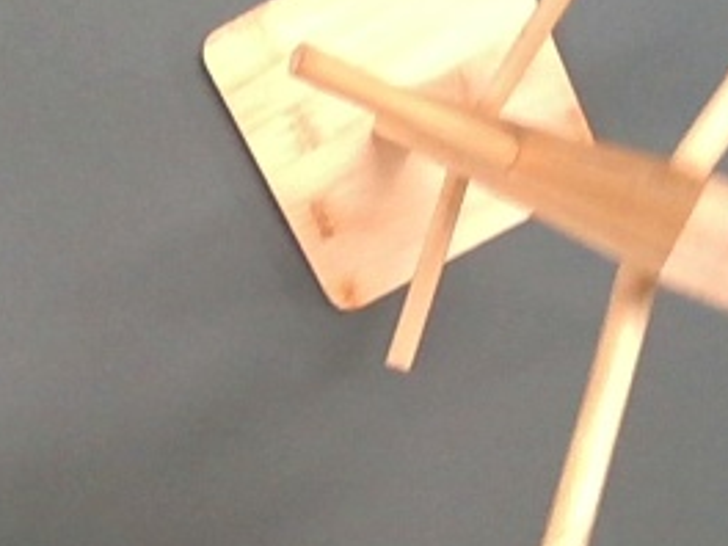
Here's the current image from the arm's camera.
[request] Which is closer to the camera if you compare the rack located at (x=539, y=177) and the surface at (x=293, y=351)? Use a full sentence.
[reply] From the camera's viewpoint, the closer of the rack located at (x=539, y=177) and the surface at (x=293, y=351) is the rack located at (x=539, y=177).
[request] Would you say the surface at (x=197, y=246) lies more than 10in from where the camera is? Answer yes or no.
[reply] yes
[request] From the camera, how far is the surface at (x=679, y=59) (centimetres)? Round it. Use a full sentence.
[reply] The surface at (x=679, y=59) appears at a camera distance of 60cm.
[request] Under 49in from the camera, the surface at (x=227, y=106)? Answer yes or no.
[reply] yes
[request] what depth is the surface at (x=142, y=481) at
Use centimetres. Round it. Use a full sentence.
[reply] The z-distance from the camera to the surface at (x=142, y=481) is 59cm.
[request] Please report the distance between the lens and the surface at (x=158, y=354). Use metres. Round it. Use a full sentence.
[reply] The z-distance from the camera to the surface at (x=158, y=354) is 0.57m.
